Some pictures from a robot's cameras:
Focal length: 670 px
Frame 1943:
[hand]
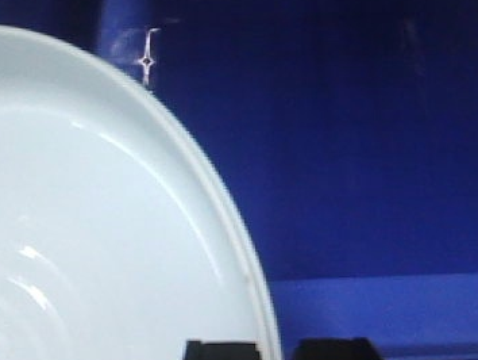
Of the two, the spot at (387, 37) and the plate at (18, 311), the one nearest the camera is the plate at (18, 311).
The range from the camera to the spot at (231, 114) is 465 mm.
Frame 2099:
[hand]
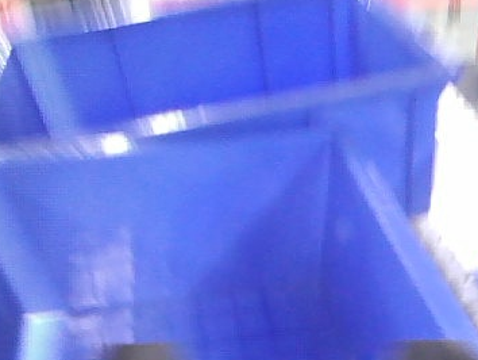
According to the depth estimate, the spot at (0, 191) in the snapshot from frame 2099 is 568 mm from the camera.
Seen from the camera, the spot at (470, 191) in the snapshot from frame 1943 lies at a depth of 422 mm.
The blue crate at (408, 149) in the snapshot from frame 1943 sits 442 mm from the camera.
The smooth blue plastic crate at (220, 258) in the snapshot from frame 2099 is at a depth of 622 mm.
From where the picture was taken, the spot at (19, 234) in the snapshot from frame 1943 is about 165 mm away.
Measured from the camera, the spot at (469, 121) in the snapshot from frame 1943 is 450 mm away.
